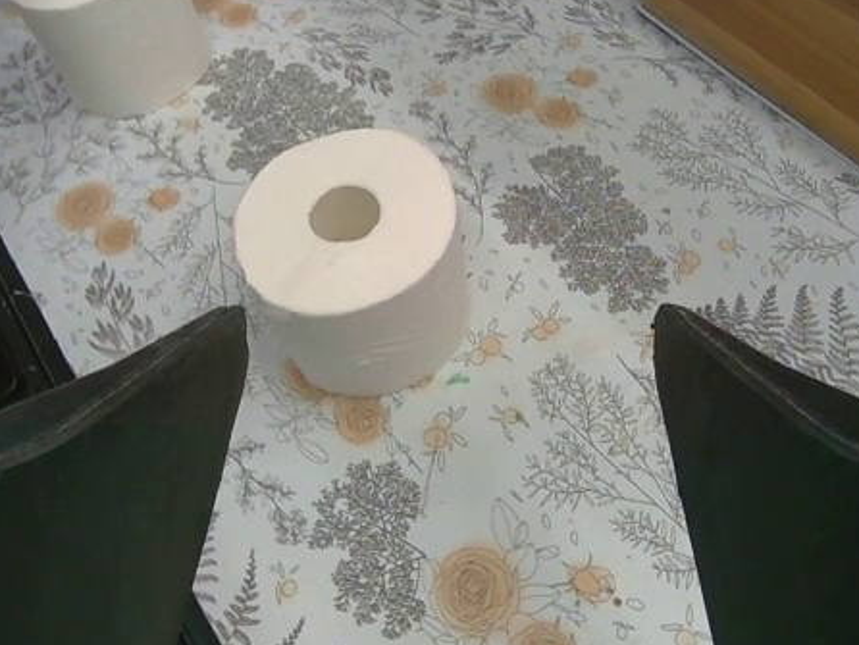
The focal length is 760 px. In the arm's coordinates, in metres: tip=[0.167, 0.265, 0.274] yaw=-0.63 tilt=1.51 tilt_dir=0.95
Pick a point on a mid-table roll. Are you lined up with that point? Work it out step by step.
Mid-table roll: pixel (378, 316)
Where the gripper would land if lowered vertically: (499, 592)
Error right in the image ≈ -0.049 m
Error up in the image ≈ 0.099 m
Image right, in the arm's axes = (cos(yaw), sin(yaw)) = (cos(-0.63), sin(-0.63)) = (0.808, -0.589)
Image up, in the arm's axes = (-sin(yaw), cos(yaw)) = (0.589, 0.808)
Move = error right × image right + error up × image up = -0.049 × (0.808, -0.589) + 0.099 × (0.589, 0.808) = (0.019, 0.109) m
New position = tip + move = (0.167, 0.265) + (0.019, 0.109) = (0.186, 0.374) m
Distance to move = √(0.019² + 0.109²) = 0.111 m
Lined up (within 0.02 m)? 0.111 ≥ 0.02, so no
